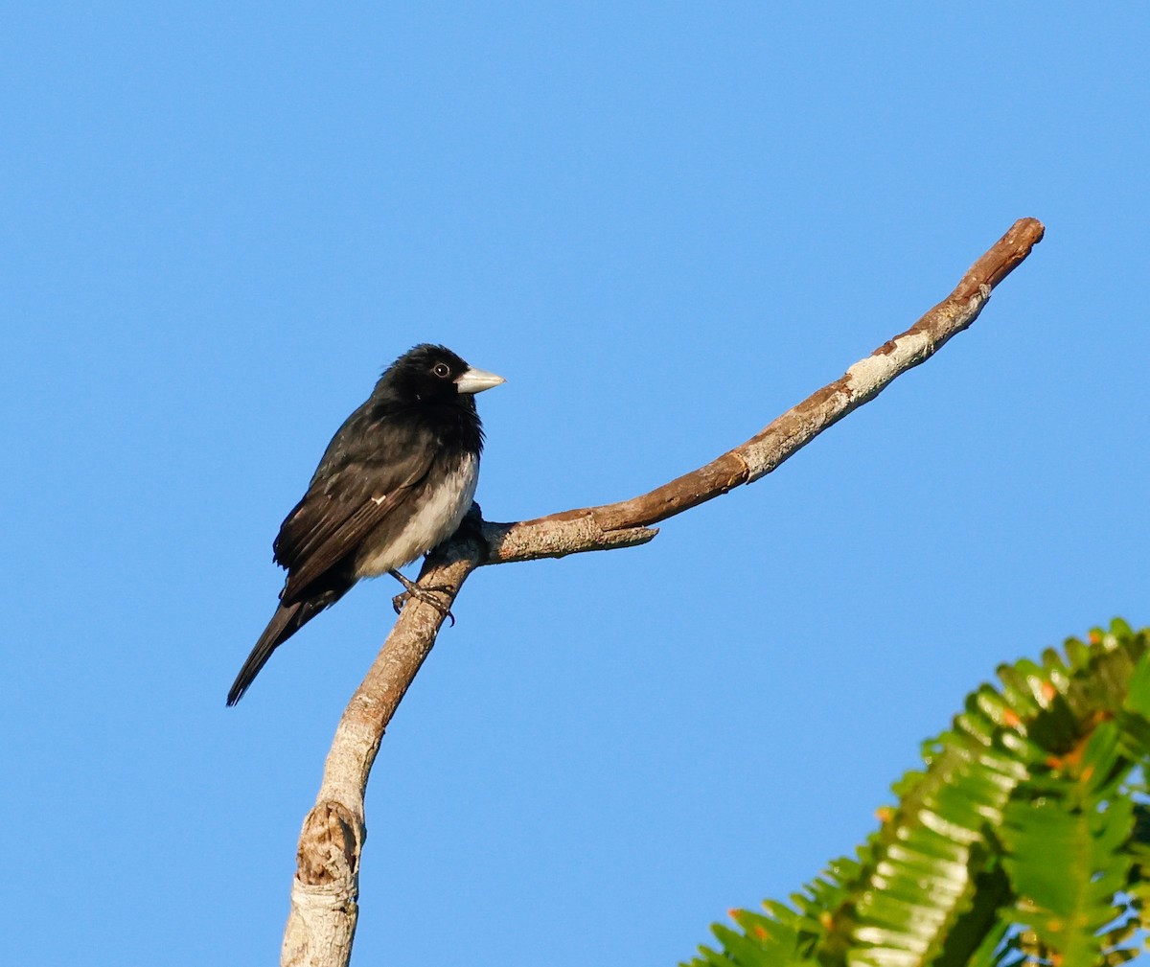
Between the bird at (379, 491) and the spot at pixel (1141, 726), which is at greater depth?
bird at (379, 491)
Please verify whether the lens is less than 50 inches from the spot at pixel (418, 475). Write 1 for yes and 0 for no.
1
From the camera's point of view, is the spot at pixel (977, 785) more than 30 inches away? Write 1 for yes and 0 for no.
0
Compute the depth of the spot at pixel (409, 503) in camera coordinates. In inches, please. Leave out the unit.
25.5
